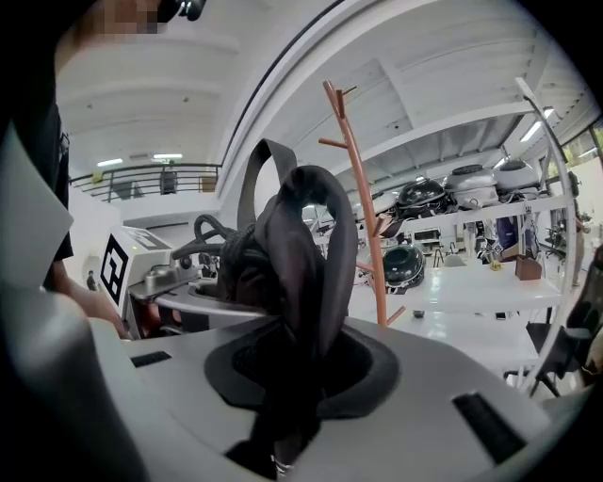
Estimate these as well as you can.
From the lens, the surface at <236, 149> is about 1.895 m away.
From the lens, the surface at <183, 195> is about 3.055 m away.
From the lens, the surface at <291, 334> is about 0.087 m away.
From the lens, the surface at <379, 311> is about 0.449 m away.
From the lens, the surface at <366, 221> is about 0.425 m away.
